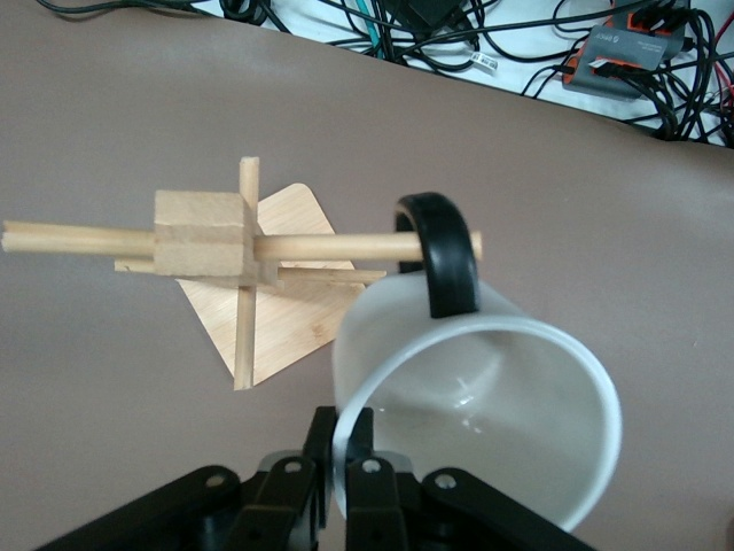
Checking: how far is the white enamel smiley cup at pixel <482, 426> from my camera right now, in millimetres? 194 mm
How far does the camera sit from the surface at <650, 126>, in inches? 21.3 in
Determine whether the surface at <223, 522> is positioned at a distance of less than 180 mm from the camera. Yes
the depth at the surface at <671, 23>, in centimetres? 51.6 cm
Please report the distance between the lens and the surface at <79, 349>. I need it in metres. 0.435 m
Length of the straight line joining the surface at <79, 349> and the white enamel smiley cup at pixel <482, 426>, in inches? 16.3 in
